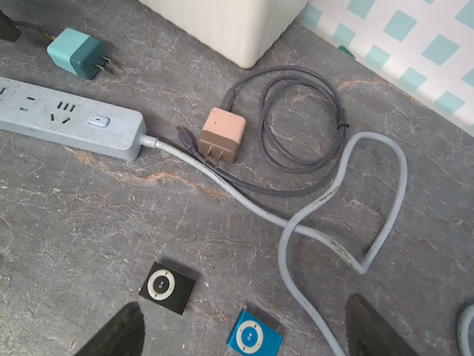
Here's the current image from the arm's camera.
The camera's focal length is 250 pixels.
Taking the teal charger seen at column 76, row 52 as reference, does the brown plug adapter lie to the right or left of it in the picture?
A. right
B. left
A. right
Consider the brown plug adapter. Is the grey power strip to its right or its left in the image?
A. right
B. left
B. left
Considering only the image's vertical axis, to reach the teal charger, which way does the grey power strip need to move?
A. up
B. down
A. up
